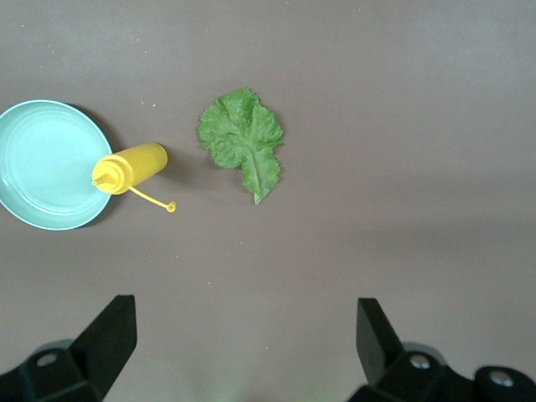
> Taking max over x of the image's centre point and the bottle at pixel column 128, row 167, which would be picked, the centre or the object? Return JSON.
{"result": "the centre"}
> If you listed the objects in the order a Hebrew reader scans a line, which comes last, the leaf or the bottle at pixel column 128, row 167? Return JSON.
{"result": "the bottle"}
